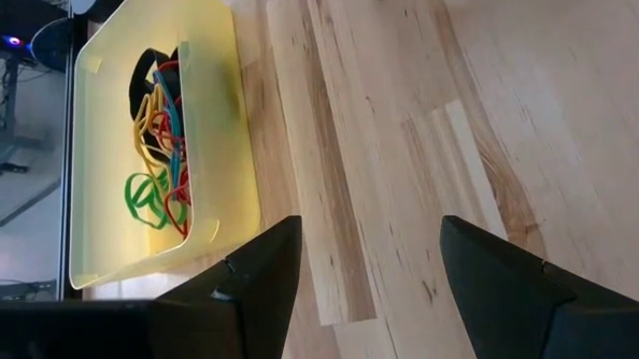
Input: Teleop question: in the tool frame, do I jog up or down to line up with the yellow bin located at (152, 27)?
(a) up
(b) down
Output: a
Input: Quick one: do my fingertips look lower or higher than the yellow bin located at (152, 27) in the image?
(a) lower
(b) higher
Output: a
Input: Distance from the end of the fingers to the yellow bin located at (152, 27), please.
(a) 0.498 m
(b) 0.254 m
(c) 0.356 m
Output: c
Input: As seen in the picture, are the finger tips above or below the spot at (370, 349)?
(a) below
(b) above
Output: b
